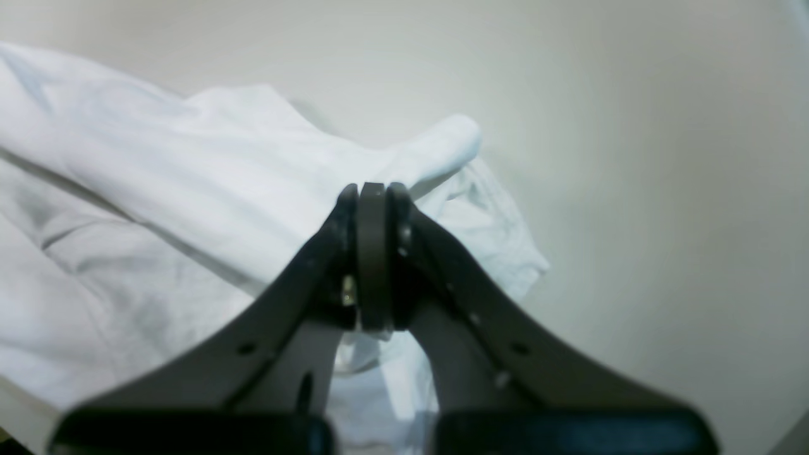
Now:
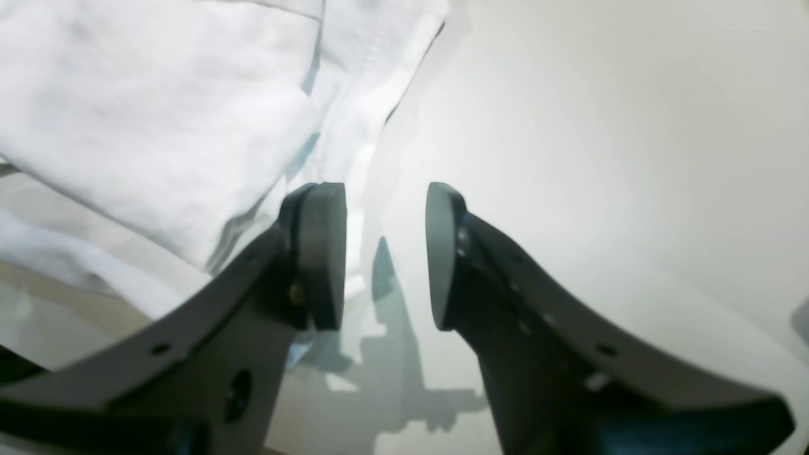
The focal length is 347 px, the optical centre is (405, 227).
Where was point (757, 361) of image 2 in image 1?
out of view
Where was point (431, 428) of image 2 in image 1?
out of view
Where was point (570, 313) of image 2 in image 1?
on the gripper
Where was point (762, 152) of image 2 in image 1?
[732, 320]
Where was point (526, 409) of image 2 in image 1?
on the gripper
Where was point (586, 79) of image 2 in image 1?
[579, 260]
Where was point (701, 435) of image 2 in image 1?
on the gripper
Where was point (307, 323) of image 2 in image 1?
on the gripper
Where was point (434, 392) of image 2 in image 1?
out of view
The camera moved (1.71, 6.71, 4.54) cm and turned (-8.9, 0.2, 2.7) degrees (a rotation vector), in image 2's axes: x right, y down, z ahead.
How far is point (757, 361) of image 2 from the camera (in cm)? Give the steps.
In image 1: out of view, so can't triangulate
Depth: about 23.4 cm
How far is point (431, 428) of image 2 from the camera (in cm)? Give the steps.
In image 1: out of view, so can't triangulate
Depth: about 20.7 cm
